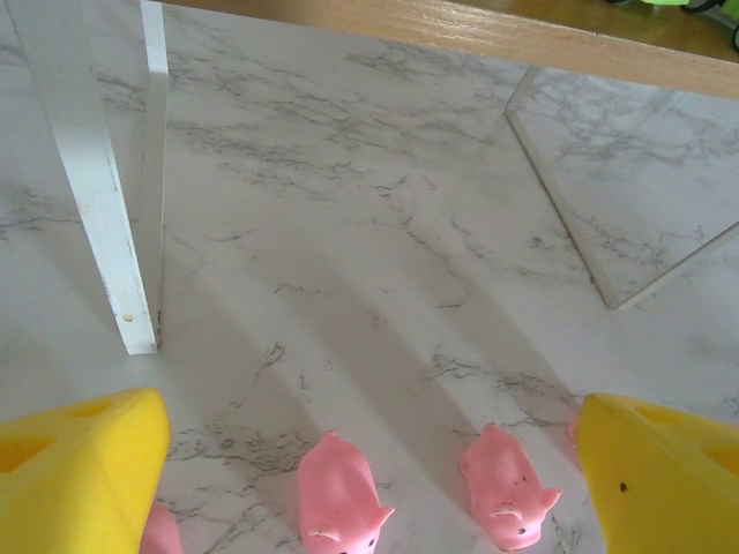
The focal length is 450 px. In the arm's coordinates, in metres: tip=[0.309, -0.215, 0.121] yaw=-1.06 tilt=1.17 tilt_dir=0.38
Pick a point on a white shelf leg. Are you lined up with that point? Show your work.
White shelf leg: at (50, 28)
Where the gripper would land if it went straight down: (296, 497)
Gap right in the image ≈ -0.077 m
Gap up in the image ≈ 0.056 m
Image right, in the arm's axes = (cos(yaw), sin(yaw)) = (cos(-1.06), sin(-1.06)) = (0.489, -0.872)
Image up, in the arm's axes = (-sin(yaw), cos(yaw)) = (0.872, 0.489)
Move = gap right × image right + gap up × image up = -0.077 × (0.489, -0.872) + 0.056 × (0.872, 0.489) = (0.011, 0.095) m
Goal = tip + move = (0.309, -0.215) + (0.011, 0.095) = (0.320, -0.120) m
Length of the move = √(0.011² + 0.095²) = 0.096 m
Lined up (within 0.02 m)? 0.096 ≥ 0.02, so no
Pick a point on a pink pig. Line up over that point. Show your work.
Pink pig: at (509, 501)
Where the gripper would land if it went straight down: (296, 497)
Gap right in the image ≈ 0.085 m
Gap up in the image ≈ 0.002 m
Image right, in the arm's axes = (cos(yaw), sin(yaw)) = (cos(-1.06), sin(-1.06)) = (0.489, -0.872)
Image up, in the arm's axes = (-sin(yaw), cos(yaw)) = (0.872, 0.489)
Move = gap right × image right + gap up × image up = 0.085 × (0.489, -0.872) + 0.002 × (0.872, 0.489) = (0.043, -0.073) m
Goal = tip + move = (0.309, -0.215) + (0.043, -0.073) = (0.352, -0.288) m
Length of the move = √(0.043² + (-0.073)²) = 0.085 m
Lined up already (within 0.02 m)? 0.085 ≥ 0.02, so no
